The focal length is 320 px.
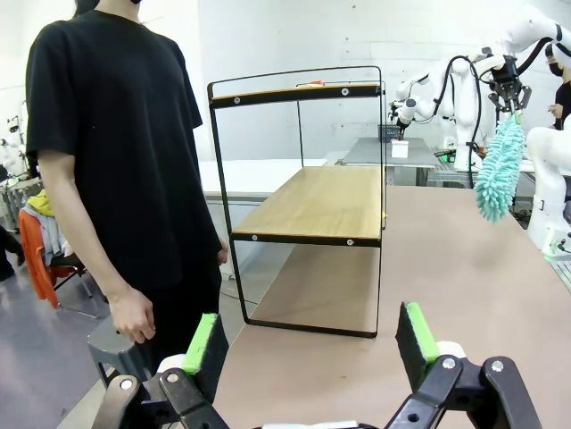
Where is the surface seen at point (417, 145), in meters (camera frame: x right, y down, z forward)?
(0.992, -0.568, 2.293)

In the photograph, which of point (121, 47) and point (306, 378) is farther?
point (121, 47)

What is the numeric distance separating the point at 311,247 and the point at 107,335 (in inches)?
36.29

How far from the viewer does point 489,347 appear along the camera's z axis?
37.6 centimetres

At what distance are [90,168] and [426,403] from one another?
619mm

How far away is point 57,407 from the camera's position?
1.06 m

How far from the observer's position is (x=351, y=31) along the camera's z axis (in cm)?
300.2

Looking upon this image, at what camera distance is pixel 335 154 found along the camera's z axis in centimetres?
280.7

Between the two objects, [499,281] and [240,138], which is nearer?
[499,281]

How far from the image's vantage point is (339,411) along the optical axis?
1.065ft

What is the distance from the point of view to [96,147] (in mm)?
515

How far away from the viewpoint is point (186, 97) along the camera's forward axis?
0.73 m

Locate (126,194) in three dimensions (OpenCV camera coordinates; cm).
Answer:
(-30.8, -4.8, 56.4)

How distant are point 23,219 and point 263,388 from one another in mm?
2033

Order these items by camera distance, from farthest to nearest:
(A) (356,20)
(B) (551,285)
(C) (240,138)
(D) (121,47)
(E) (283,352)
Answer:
(A) (356,20), (C) (240,138), (D) (121,47), (B) (551,285), (E) (283,352)

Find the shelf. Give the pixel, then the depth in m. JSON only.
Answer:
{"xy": [308, 201], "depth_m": 0.528}

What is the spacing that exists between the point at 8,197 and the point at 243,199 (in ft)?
13.71

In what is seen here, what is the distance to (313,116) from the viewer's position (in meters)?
3.48
